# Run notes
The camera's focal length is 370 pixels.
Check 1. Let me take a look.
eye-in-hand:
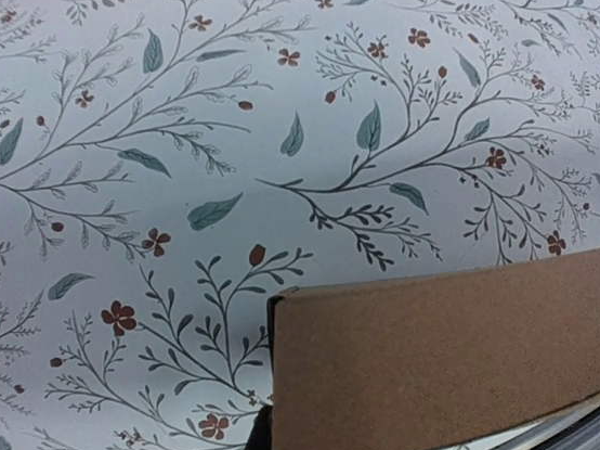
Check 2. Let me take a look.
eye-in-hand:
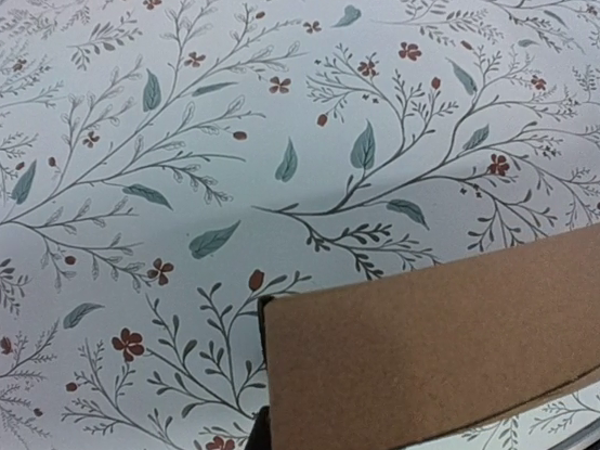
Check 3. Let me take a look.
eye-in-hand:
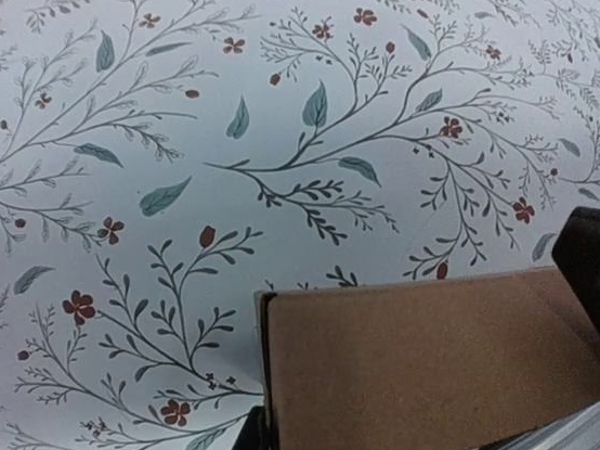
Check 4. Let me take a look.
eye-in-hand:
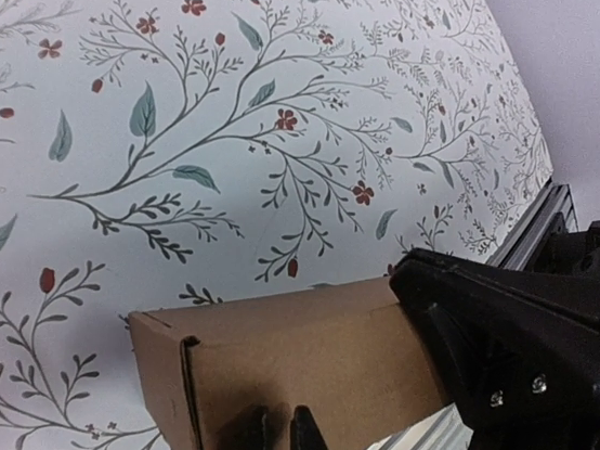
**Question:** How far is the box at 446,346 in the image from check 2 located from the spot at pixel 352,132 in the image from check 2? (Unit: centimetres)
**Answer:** 15.8

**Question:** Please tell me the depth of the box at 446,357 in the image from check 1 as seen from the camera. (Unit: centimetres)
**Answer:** 7.6

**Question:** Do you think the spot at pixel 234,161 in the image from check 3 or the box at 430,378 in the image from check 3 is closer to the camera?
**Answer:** box at 430,378 in the image from check 3

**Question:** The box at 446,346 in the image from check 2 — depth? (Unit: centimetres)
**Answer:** 7.7

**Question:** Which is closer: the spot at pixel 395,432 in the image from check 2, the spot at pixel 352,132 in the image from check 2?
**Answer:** spot at pixel 395,432 in the image from check 2

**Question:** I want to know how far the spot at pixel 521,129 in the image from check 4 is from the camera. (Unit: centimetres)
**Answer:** 46.3

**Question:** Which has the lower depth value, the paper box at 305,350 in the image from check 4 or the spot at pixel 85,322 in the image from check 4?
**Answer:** paper box at 305,350 in the image from check 4

